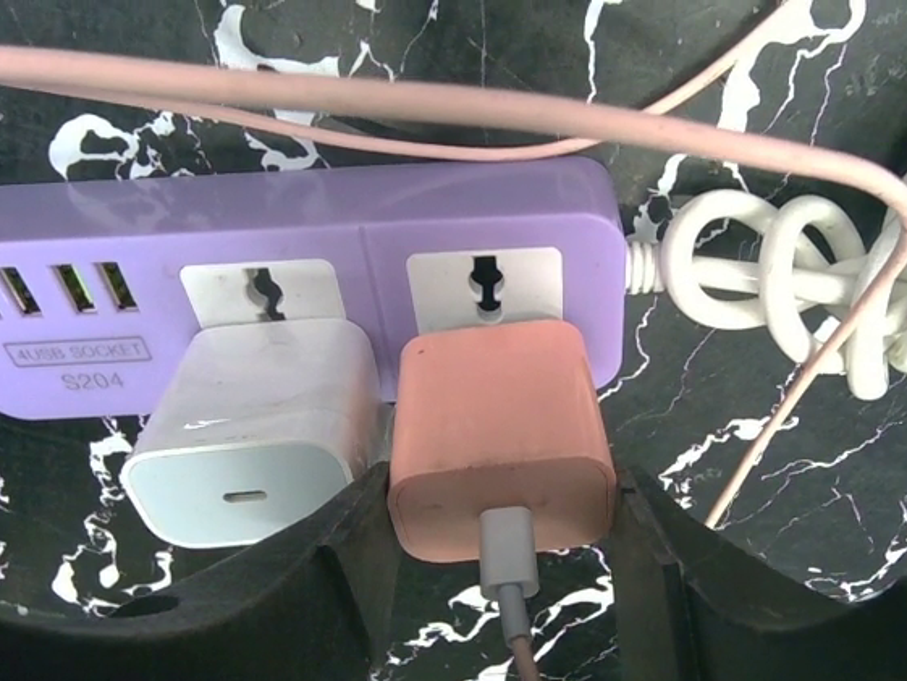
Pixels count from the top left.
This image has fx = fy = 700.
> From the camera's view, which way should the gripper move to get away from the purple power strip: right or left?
right
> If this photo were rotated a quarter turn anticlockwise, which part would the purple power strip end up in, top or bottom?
bottom
